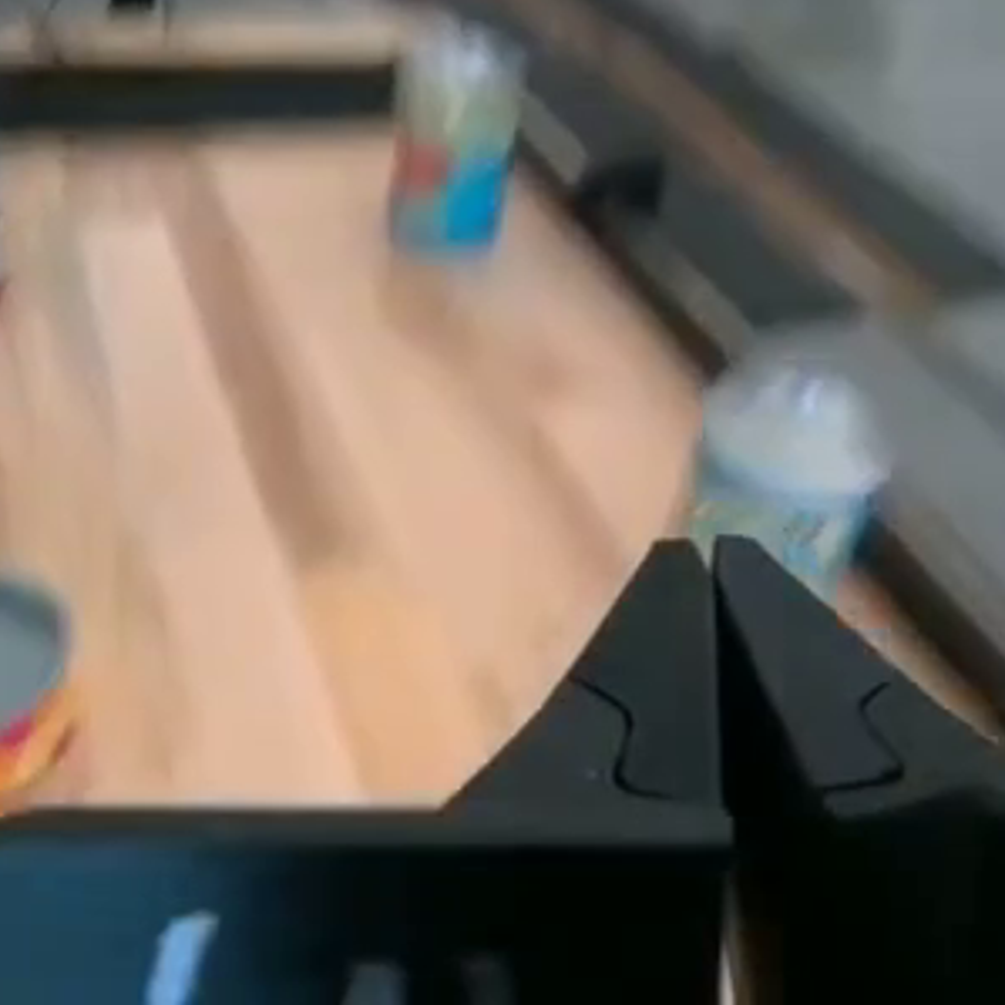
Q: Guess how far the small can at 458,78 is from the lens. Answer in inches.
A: Estimated at 22.3 in.
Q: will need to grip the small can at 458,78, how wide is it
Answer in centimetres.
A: About 6.1 cm across.
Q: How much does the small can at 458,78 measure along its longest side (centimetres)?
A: Maybe 12.2 cm.
